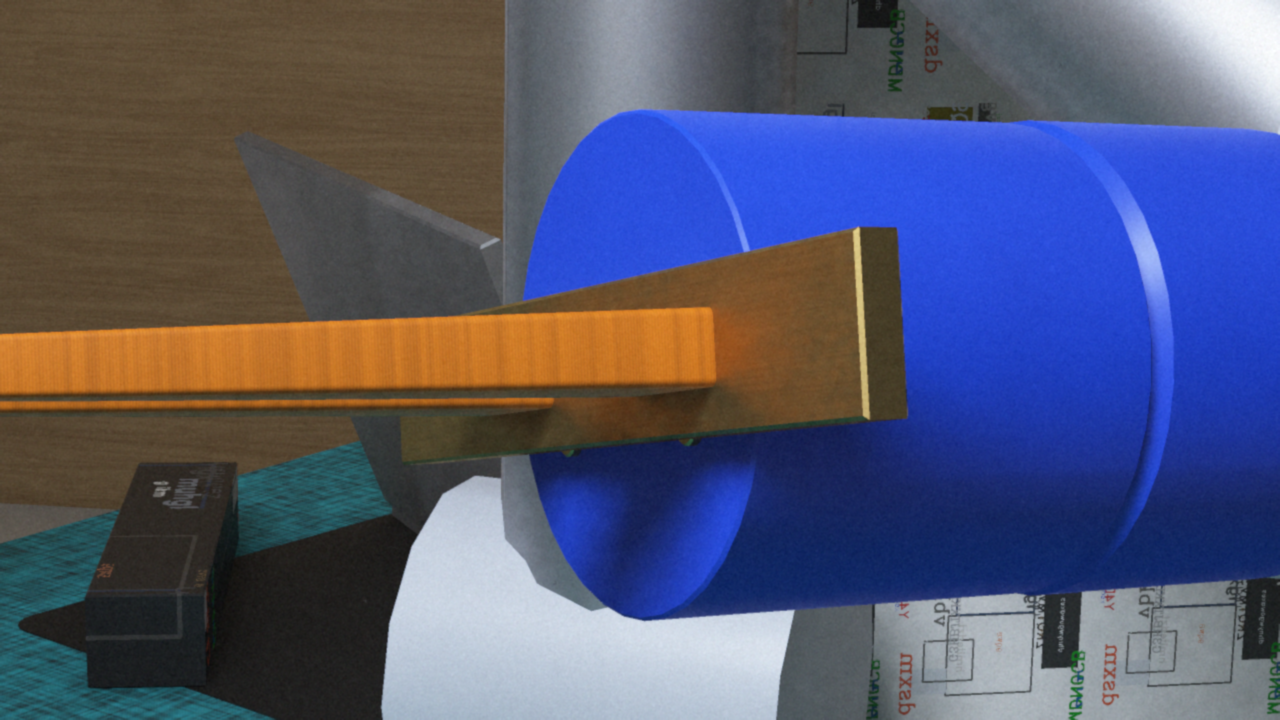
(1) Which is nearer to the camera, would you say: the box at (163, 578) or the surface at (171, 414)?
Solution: surface at (171, 414)
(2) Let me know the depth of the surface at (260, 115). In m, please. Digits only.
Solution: 4.129
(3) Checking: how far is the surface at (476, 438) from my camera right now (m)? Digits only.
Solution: 0.365
